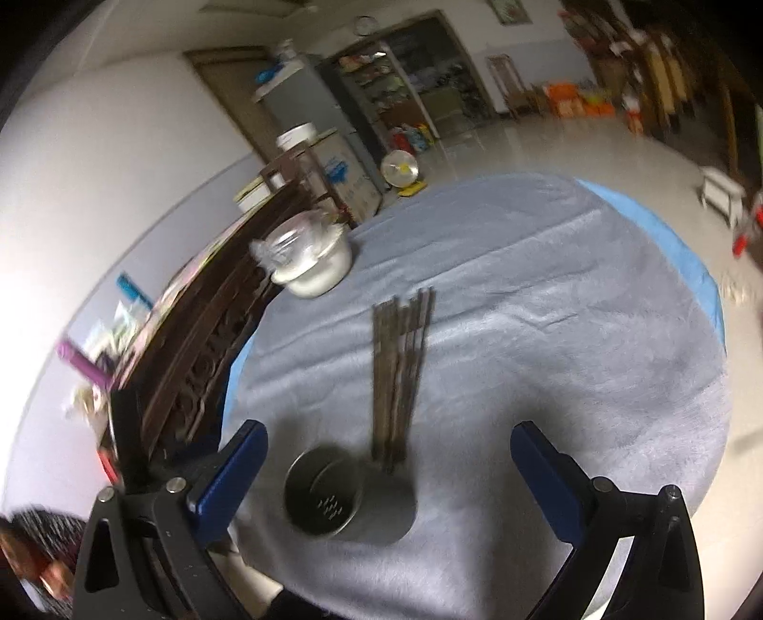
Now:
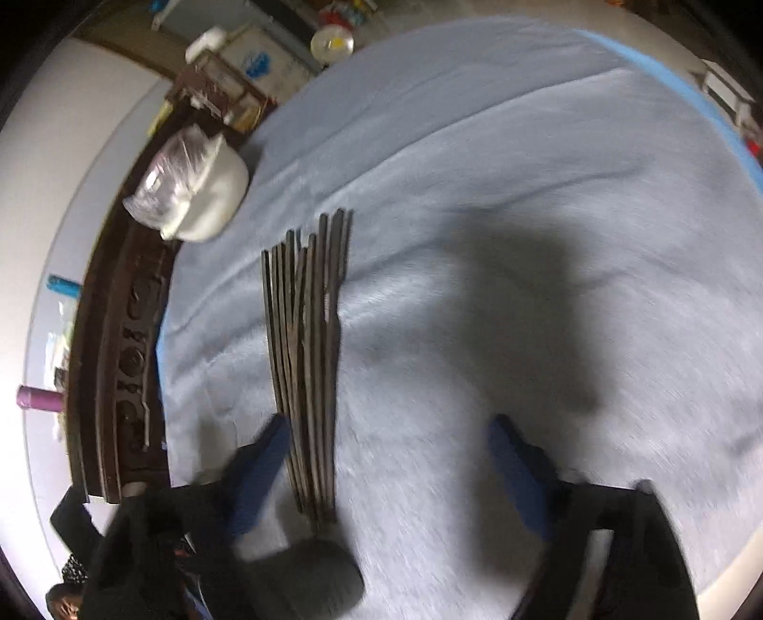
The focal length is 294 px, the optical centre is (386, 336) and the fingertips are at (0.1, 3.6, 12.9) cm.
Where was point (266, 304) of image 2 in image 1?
[373, 334]
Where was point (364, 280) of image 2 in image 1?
[442, 323]
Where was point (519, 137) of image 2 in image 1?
[531, 257]
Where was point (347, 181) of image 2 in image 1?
[434, 275]
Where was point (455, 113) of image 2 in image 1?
[500, 243]
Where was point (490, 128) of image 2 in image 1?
[517, 253]
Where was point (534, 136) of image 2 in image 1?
[539, 256]
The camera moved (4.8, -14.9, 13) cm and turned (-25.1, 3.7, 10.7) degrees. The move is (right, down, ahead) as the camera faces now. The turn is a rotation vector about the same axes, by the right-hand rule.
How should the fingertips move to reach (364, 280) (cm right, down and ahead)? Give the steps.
In image 1: (442, 323)
Lens distortion: small
With the camera's turn undone = (442, 323) rotated by (25.1, -3.7, -10.7) degrees = (412, 173)
Shift in y = 173 - 280 = -107 px
Pixels from centre = 173 - 336 = -163 px
Depth = (focal length × move down - pixels from centre × move ahead) / shift = (294 × (-14.9) - (-163) × 13) / (-107) = (-4380.6 - (-2119)) / (-107) = -2261.6 / (-107) = 21.1 cm
Right of the camera = (x - centre x) × depth / focal length = (364 - 386) × 21.1 / 294 = -1.6 cm
Down from the camera = (y - centre y) × depth / focal length = (280 - 336) × 21.1 / 294 = -4.0 cm
From the fingertips = (right, down, depth) - fingertips = (-1.6, -4.0, 21.1) - (0.1, 3.6, 12.9) = (-1.7, -7.6, 8.2) cm
Would closing now pinch that exact spot? no
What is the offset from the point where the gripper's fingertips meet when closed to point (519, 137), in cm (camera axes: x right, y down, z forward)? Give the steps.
In image 1: (531, 257)
Lens distortion: too large to triangulate
Depth by eye ≈ 17.2 cm
Right of the camera ≈ 10.4 cm
Down from the camera ≈ -15.5 cm
From the fingertips = (right, down, depth) - fingertips = (10.4, -15.5, 17.2) - (0.1, 3.6, 12.9) = (10.3, -19.1, 4.3) cm
Would closing now pinch that exact spot? no
